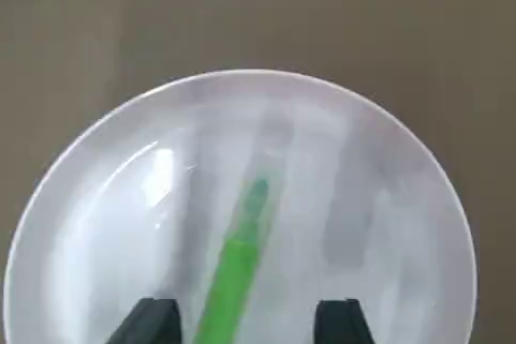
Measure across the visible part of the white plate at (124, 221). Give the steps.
True span ≈ 17.7 cm
Edges: (27, 205), (474, 290)
Span in pixels = √((474 − 27)² + (290 − 205)²) = 455 px
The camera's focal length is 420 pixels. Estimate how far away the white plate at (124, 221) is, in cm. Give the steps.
Distance = focal length × true span ÷ span in pixels = 420 × 17.7 ÷ 455 = 16.3 cm
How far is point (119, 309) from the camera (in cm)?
16.7
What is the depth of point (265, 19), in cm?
16.5
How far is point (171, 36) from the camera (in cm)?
16.1
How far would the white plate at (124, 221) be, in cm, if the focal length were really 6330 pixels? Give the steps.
Distance = focal length × true span ÷ span in pixels = 6330 × 17.7 ÷ 455 = 246.2 cm
